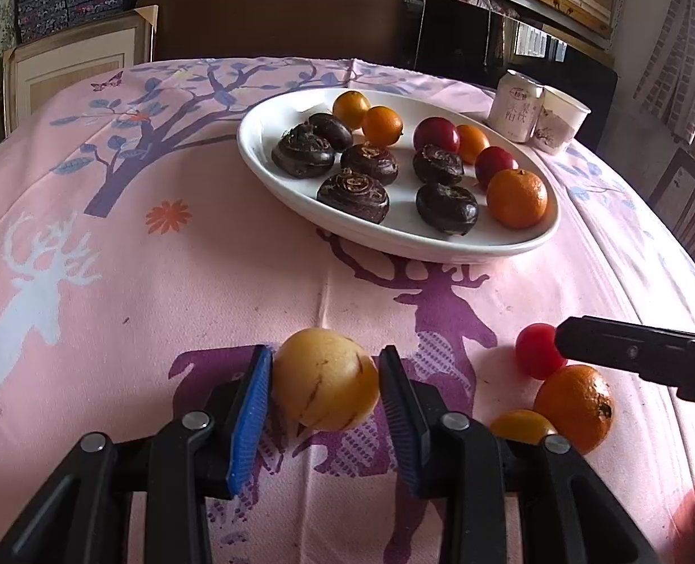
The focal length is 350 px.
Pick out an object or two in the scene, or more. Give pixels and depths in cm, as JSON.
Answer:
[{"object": "round yellow fruit", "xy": [326, 386], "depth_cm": 11.0}]

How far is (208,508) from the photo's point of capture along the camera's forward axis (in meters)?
0.102

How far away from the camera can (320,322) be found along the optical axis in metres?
0.168

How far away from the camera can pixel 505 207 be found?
220 millimetres

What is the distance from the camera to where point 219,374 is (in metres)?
0.140

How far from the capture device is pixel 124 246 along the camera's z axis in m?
0.177

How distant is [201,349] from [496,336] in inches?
6.03

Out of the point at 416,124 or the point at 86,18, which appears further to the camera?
the point at 86,18

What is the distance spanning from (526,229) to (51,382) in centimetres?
30.0

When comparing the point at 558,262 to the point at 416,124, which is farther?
the point at 416,124

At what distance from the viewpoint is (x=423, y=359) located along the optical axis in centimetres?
16.4

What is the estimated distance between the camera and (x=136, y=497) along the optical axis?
0.311ft

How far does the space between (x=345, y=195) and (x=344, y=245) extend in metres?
0.031

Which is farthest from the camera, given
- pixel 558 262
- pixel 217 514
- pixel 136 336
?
pixel 558 262

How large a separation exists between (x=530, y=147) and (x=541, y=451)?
1.471 feet

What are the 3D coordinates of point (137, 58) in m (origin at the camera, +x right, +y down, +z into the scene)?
(-0.644, -0.699, 0.768)

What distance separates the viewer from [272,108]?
26.8cm

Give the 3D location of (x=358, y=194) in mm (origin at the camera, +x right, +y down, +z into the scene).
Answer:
(6, -49, 190)
